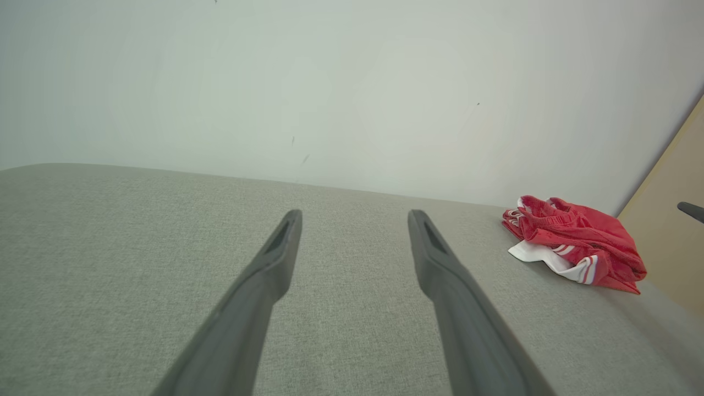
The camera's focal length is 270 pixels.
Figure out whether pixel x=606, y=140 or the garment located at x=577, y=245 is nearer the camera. The nearer one is the garment located at x=577, y=245.
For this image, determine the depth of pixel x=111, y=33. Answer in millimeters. About 371 mm from the camera.
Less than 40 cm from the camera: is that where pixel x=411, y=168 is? no
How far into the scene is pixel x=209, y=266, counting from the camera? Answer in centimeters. I'd estimate 24.3 cm.
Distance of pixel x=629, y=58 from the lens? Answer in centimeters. Approximately 64.8 cm.
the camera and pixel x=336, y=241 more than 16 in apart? no
